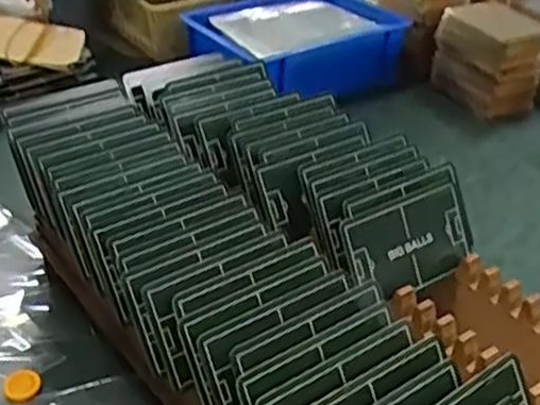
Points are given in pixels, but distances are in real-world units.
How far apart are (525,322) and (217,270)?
0.168 metres

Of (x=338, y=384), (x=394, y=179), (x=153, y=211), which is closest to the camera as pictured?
(x=338, y=384)

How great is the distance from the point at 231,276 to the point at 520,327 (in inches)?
6.19

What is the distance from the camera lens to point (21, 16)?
29.19 inches

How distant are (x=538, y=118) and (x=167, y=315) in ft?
1.692

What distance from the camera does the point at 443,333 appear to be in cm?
36.4

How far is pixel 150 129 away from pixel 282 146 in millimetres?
85

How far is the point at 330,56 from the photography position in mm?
722

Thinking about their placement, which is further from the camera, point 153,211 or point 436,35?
point 436,35

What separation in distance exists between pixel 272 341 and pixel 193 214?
0.328ft

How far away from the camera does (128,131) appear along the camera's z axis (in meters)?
0.469

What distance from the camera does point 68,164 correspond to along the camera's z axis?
1.403ft

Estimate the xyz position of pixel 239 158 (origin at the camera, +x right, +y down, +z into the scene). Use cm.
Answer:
(-1.9, -2.7, 45.4)

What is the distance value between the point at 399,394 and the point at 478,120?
1.550ft

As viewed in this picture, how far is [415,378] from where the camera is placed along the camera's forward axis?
0.295 meters

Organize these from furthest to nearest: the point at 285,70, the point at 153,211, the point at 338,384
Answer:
the point at 285,70, the point at 153,211, the point at 338,384

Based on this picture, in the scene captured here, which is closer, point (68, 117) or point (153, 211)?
point (153, 211)

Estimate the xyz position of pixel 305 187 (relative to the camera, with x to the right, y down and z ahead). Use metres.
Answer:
(0.020, -0.008, 0.422)

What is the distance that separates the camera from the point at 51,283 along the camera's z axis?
1.650ft

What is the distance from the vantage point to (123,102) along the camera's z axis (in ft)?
1.670

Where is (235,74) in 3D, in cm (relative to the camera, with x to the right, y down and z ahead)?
(-2.5, -9.2, 53.6)

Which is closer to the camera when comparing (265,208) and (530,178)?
(265,208)

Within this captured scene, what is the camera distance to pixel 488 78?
0.702 meters
